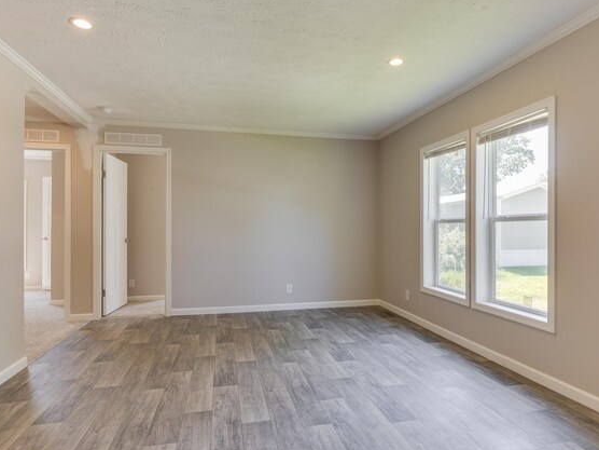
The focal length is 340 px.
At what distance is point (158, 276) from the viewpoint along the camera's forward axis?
5534 mm

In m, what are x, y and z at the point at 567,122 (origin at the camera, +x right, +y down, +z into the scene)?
(1.81, -0.69, 2.25)

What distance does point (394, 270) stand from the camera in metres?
4.61

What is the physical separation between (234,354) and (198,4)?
8.94 feet

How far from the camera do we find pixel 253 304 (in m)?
4.65

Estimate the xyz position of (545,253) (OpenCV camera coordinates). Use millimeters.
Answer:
(1841, 210, 2500)

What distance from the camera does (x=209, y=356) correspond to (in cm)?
305

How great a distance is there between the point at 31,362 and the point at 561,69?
4.73m

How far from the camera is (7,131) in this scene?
2.55 metres

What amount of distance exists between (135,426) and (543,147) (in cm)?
333

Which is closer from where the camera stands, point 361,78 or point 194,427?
point 194,427

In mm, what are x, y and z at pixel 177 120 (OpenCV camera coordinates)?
(-1538, -1315, 4254)

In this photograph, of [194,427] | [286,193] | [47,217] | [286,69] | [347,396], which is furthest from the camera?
[47,217]

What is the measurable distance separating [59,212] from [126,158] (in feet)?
4.12

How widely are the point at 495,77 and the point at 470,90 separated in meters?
0.29

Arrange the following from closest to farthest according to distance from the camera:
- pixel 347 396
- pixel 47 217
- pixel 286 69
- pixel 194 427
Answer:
1. pixel 194 427
2. pixel 347 396
3. pixel 286 69
4. pixel 47 217

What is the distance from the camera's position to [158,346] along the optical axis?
3.31m

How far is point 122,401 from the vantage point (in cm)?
226

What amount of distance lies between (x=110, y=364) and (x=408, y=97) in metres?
3.77

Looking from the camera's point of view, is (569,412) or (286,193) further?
(286,193)

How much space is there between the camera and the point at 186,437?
1870 millimetres

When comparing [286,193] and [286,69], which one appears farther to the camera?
[286,193]

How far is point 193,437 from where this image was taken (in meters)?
1.87
